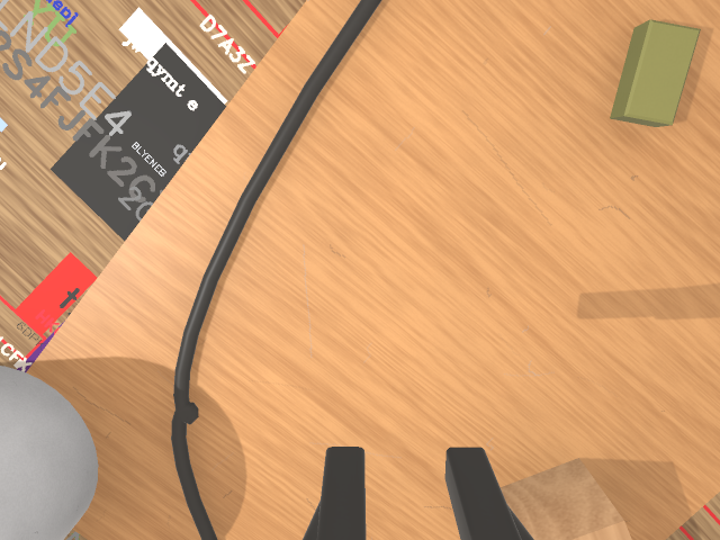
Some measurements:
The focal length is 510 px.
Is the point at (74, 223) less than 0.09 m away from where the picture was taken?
No.
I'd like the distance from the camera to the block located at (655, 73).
About 0.181 m.
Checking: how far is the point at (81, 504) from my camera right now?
About 0.219 m.
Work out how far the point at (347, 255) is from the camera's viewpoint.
About 0.208 m.
